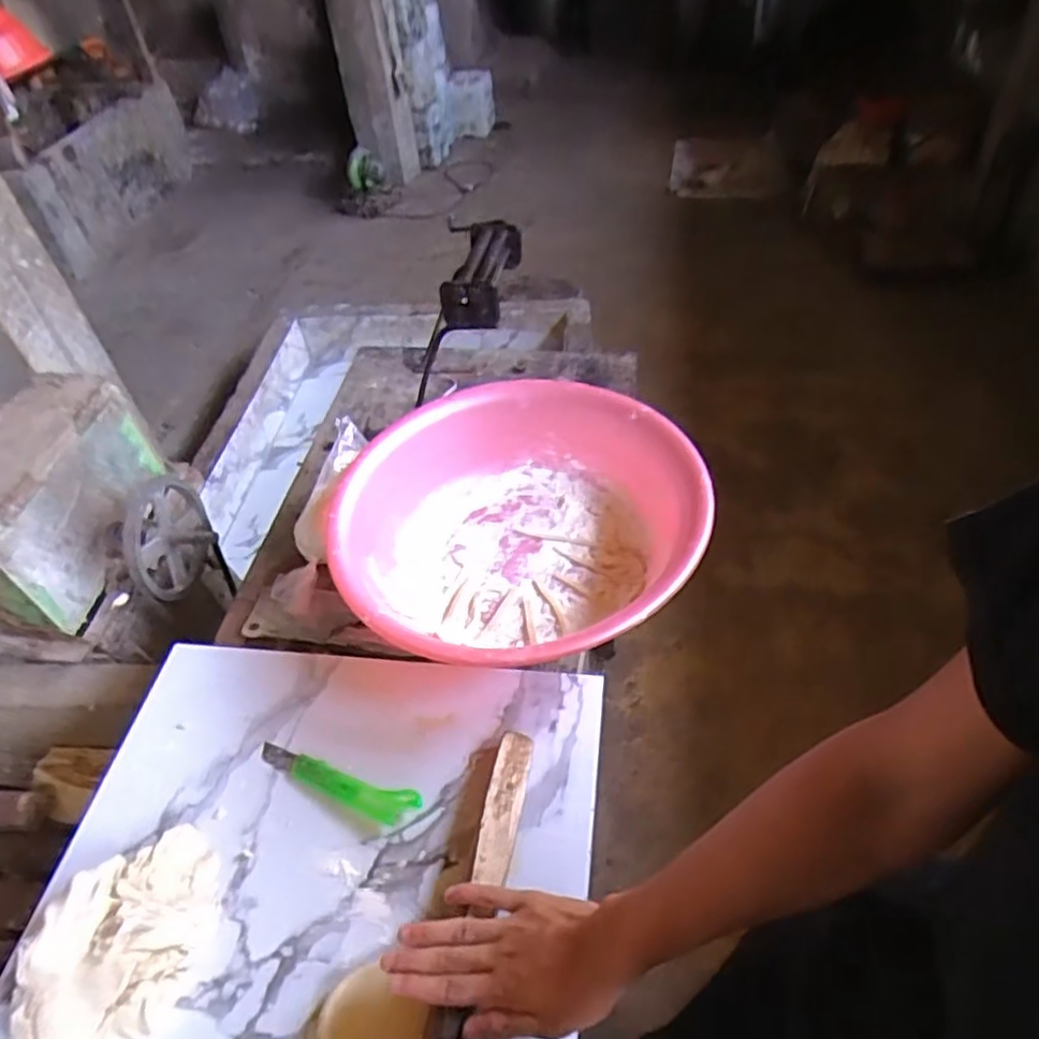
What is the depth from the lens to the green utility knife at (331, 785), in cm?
70.0
